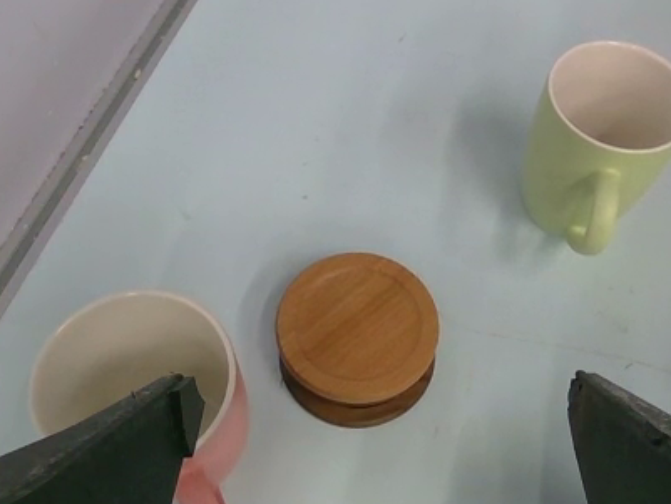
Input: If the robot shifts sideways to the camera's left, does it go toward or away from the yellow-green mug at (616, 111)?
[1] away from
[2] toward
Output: 1
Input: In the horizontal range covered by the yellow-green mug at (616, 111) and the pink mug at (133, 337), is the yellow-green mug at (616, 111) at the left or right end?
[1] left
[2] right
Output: 2
